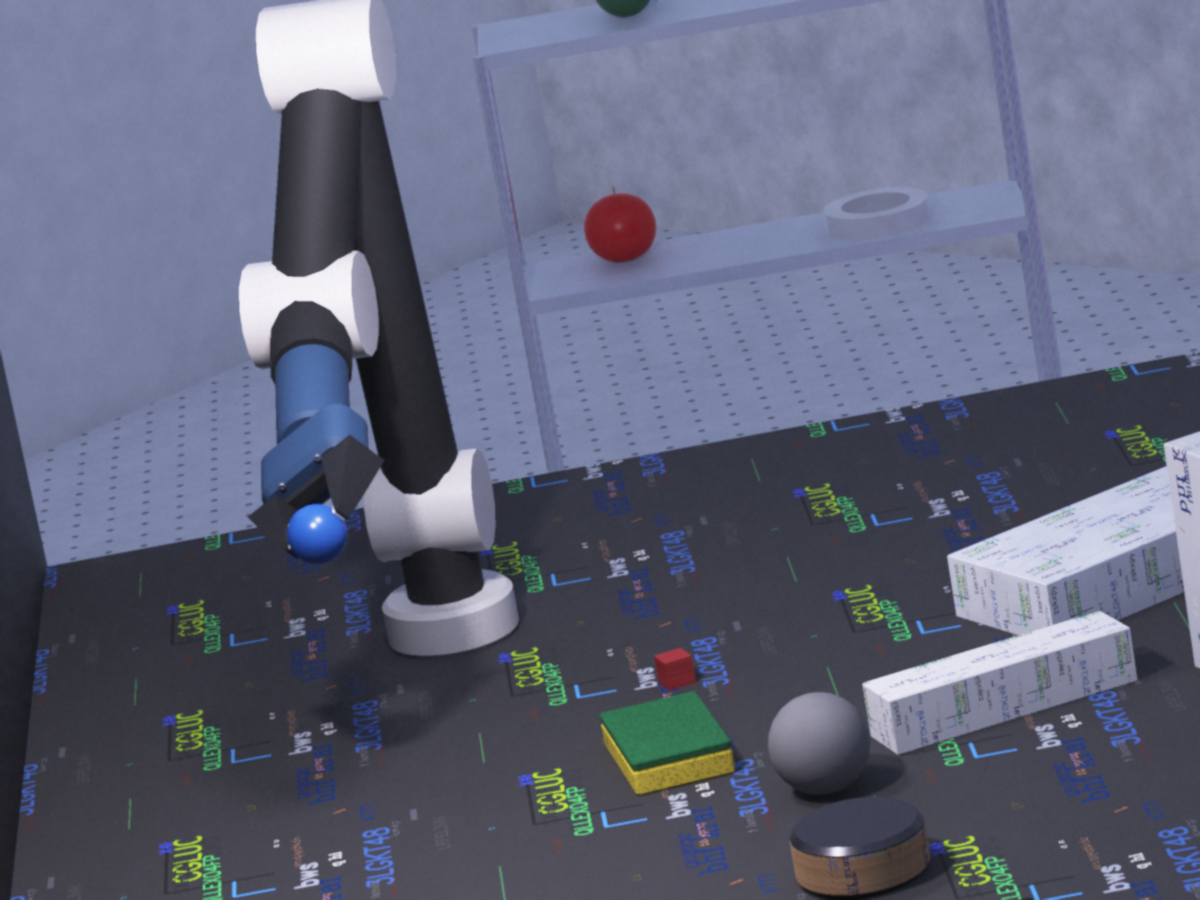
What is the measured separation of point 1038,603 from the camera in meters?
3.295

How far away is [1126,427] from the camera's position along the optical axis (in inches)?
146.43

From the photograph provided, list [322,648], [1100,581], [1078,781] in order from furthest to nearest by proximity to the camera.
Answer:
[322,648], [1100,581], [1078,781]

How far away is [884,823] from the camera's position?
9.707 ft

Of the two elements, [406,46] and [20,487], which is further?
[406,46]

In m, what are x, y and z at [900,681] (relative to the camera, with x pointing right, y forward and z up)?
(0.200, 3.172, -0.154)

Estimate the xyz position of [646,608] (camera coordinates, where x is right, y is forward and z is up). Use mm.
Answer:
(34, 3511, -117)

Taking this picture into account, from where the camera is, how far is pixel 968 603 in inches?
132.53

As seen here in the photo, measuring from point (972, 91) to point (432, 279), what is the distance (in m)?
0.978

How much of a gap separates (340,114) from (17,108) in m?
3.558

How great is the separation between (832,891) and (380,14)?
762 millimetres

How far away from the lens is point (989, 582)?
333.6cm

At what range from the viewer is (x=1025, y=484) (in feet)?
11.914

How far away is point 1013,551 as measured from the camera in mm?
3353

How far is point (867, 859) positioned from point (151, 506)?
3723 millimetres

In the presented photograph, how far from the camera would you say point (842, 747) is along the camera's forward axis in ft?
10.097

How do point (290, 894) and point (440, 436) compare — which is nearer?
point (290, 894)
